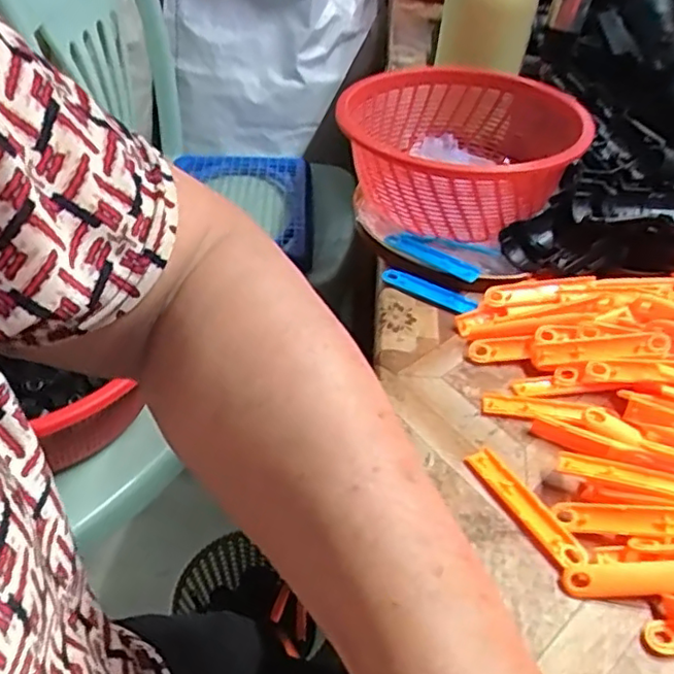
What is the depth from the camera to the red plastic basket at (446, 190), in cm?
50.4
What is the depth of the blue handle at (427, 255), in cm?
45.4
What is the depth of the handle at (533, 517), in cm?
32.5
